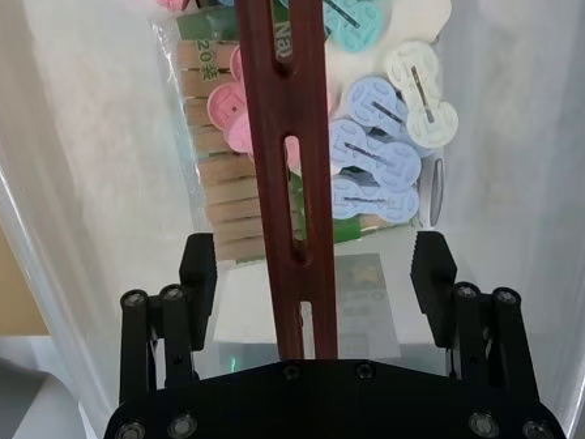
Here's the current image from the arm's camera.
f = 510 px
**Question:** Is the distance from the camera to pixel (477, 225) greater than the distance to pixel (427, 28)? True or false?
**Answer:** True.

**Question:** Identify the one closer to the camera: pixel (522, 56) or pixel (189, 199).
**Answer:** Pixel (522, 56).

**Question:** What is the depth value of pixel (214, 182)? (in metres)
**Answer:** 0.293 m.

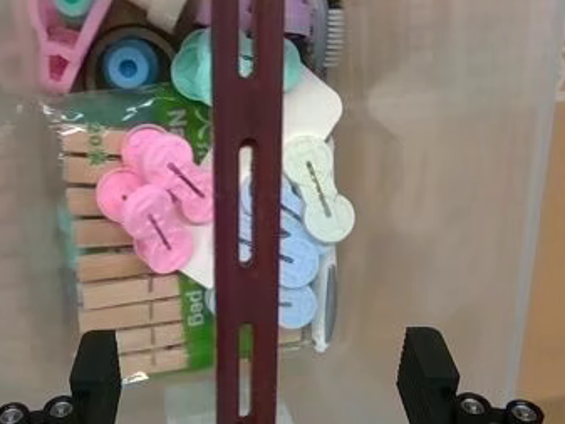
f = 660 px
**Question:** What is the depth value of pixel (290, 146)? (in metres)
**Answer:** 0.317 m.

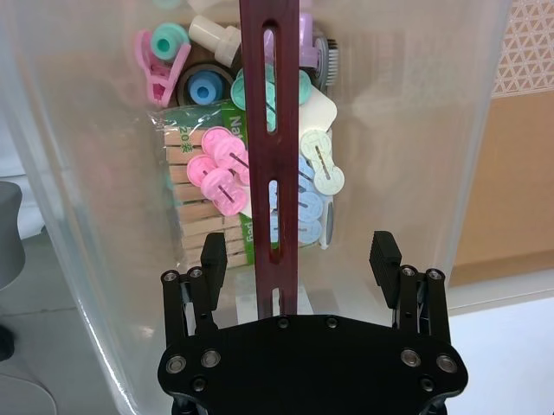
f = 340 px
**Question:** What is the depth value of pixel (483, 292)? (in metres)
**Answer:** 0.397 m.

